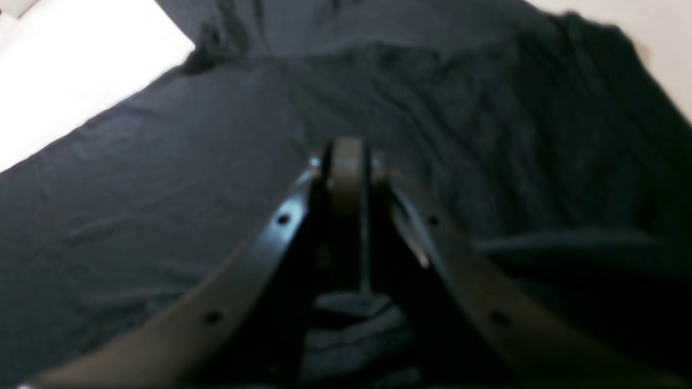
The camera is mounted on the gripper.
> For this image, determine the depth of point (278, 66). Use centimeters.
around 28.7 centimeters
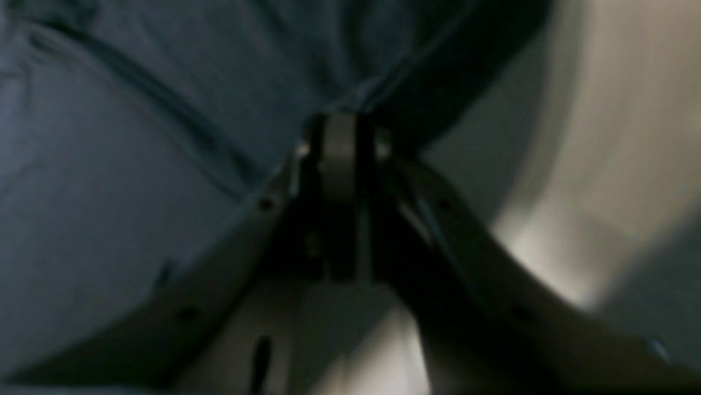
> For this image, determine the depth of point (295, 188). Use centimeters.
around 9.1 centimeters
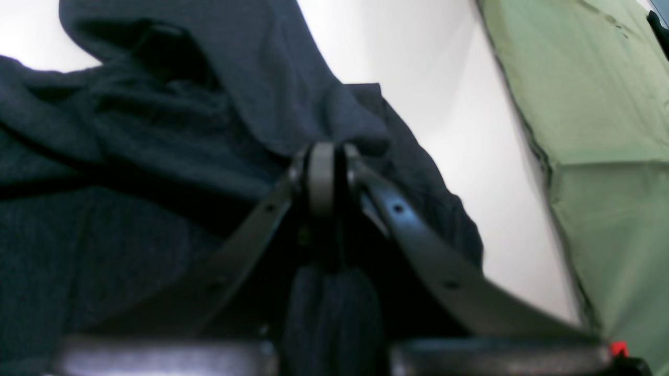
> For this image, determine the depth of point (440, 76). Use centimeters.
around 25.0 centimeters
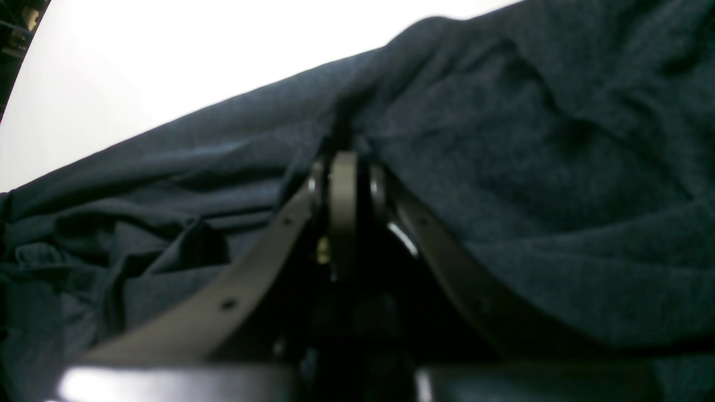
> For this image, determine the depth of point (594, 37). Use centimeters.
around 11.5 centimeters
